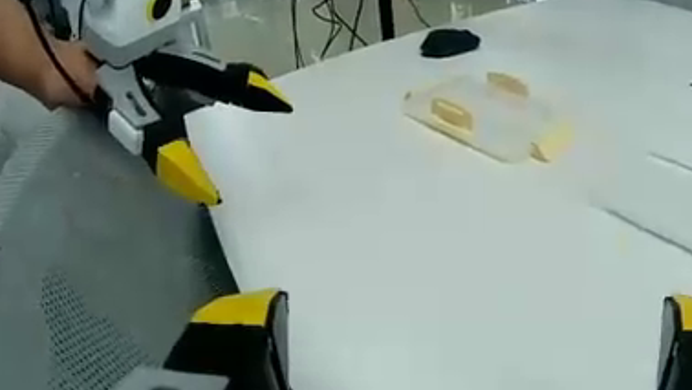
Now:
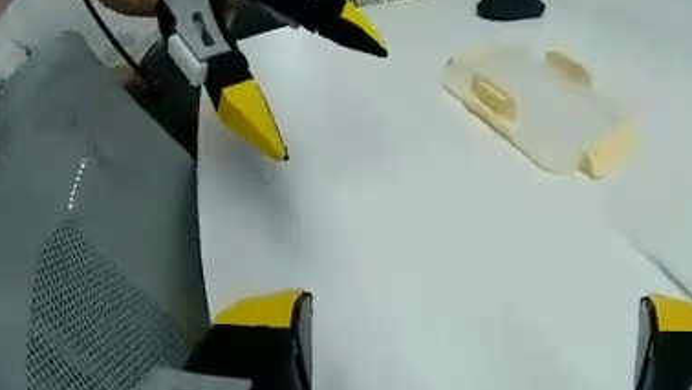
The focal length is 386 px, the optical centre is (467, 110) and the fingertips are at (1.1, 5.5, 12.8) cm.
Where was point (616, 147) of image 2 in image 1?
[559, 136]
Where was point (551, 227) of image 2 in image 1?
[518, 201]
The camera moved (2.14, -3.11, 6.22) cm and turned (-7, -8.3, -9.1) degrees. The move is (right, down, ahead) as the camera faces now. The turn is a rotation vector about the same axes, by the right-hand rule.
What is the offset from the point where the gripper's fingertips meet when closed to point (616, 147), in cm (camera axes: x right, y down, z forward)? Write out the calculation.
Same point in image 1: (559, 136)
Lens distortion: small
Without the rotation = (559, 136) rotated by (7, 8.3, 9.1) degrees = (618, 108)
Parallax in y = 108 - 147 = -39 px
Pixels from centre = 108 - 110 = -2 px
Depth = (focal length · move down - pixels from centre · move ahead) / parallax = (386 · (-3.11) - (-2) · 6.22) / (-39) = (-1200.46 - (-12.44)) / (-39) = -1188.02 / (-39) = 30.5 cm
Right of the camera ≈ 12.5 cm
Down from the camera ≈ 3.1 cm
Offset = (right, down, depth) - fingertips = (12.5, 3.1, 30.5) - (1.1, 5.5, 12.8) = (11.4, -2.4, 17.7) cm
Would closing now pinch that exact spot? no
